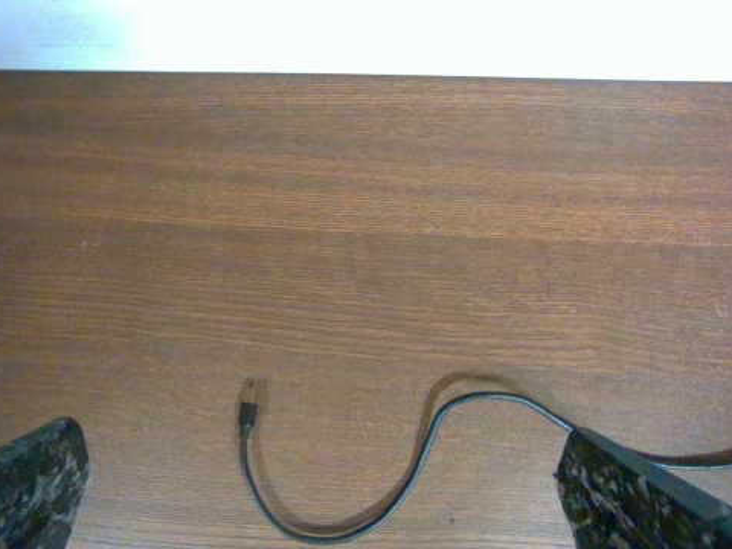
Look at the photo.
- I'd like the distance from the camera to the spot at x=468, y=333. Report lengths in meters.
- 0.411m
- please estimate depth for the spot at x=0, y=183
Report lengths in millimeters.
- 440mm
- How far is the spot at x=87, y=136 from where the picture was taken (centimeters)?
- 44.8cm
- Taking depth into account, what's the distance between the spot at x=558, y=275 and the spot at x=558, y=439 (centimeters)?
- 13.1cm
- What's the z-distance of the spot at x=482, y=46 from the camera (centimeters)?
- 41.7cm
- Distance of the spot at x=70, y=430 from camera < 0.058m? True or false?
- false
